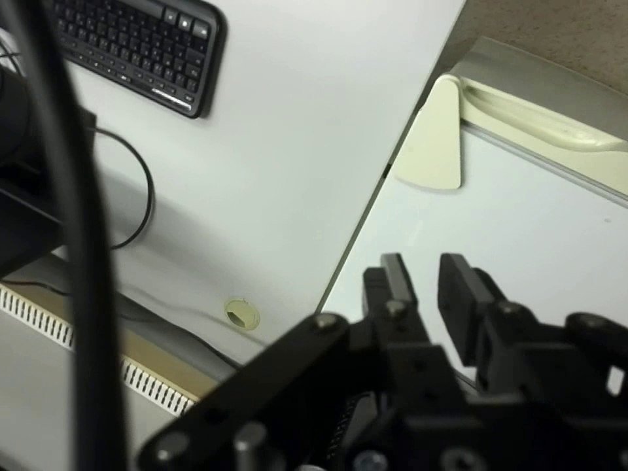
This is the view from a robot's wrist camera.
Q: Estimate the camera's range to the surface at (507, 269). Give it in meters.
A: 0.533 m
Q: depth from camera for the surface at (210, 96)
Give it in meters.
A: 0.721 m
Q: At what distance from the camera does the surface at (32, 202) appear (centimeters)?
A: 67.6 cm
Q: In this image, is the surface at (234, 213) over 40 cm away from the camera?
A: Yes
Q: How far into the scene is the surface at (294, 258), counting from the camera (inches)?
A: 30.9 in
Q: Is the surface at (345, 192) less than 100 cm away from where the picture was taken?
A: Yes
